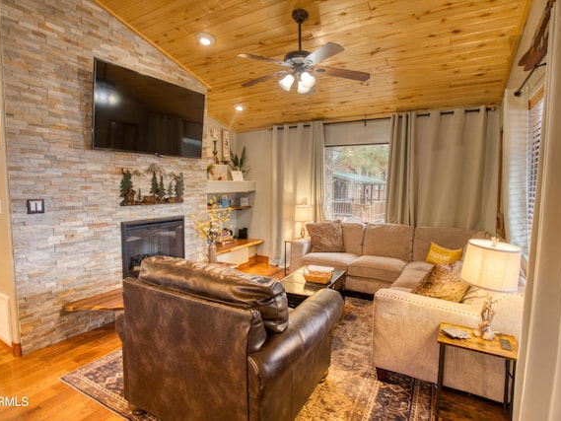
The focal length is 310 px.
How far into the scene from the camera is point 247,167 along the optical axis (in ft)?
19.9

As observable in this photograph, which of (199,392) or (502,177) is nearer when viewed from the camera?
(199,392)

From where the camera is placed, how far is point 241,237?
19.7 feet

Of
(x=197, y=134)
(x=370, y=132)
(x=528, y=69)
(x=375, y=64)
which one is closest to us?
(x=528, y=69)

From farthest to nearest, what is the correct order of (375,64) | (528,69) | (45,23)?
(375,64), (45,23), (528,69)

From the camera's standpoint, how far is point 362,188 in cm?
518

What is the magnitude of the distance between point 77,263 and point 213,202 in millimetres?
1835

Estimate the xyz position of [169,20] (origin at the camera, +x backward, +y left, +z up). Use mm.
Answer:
(-3104, 1123, 1913)

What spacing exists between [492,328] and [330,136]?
386 centimetres

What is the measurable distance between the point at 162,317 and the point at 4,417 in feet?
4.48

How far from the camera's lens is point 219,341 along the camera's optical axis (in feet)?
4.83

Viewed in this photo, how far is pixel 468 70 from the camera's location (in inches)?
132

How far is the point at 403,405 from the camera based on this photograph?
2.08 m

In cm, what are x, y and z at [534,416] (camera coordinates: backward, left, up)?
(-116, -92, -75)

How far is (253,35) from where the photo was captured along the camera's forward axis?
10.3ft

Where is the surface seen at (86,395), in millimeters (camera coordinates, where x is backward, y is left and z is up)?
(-2133, 1353, -1289)

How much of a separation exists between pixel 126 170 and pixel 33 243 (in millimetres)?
1127

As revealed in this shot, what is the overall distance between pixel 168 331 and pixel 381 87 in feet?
11.9

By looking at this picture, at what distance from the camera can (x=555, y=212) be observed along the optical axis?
3.55 ft

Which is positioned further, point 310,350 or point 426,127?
point 426,127

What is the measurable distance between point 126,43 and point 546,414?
4.25 metres

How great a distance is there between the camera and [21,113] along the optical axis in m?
2.56
